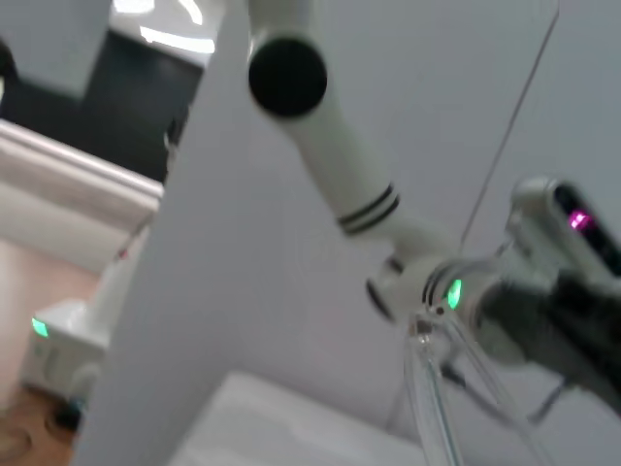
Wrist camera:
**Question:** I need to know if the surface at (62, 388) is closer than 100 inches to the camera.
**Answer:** yep

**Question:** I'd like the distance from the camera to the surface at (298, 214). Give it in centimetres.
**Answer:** 77.1

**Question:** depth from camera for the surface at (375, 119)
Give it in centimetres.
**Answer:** 75.4

